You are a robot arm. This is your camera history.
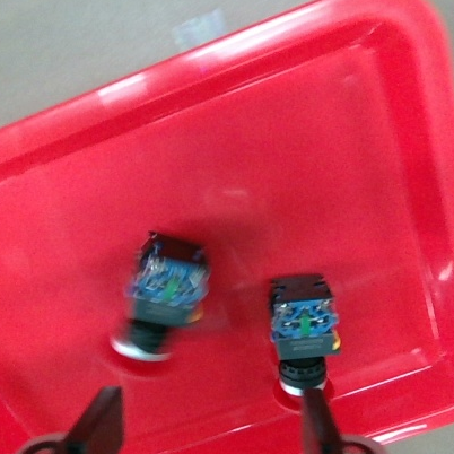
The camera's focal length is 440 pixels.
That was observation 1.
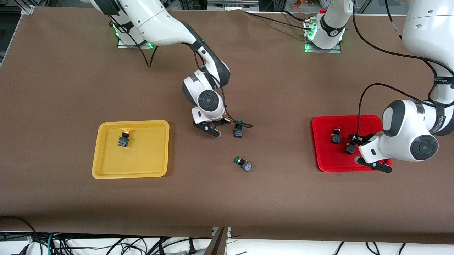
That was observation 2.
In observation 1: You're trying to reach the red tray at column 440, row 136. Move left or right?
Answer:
Right, that's it.
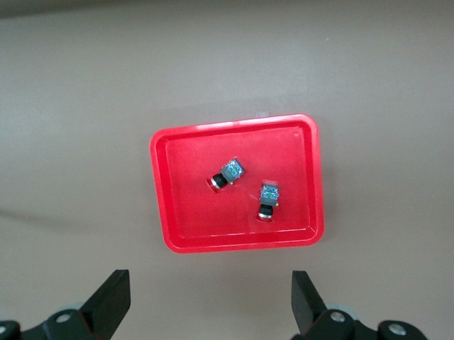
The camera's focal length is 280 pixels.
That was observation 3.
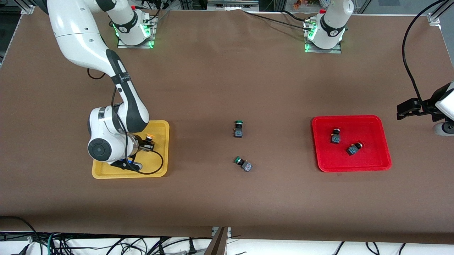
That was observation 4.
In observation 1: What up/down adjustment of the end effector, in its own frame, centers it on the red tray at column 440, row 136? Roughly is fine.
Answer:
A correction of 11cm up.
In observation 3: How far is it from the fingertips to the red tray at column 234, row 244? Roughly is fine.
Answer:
It's 42cm.
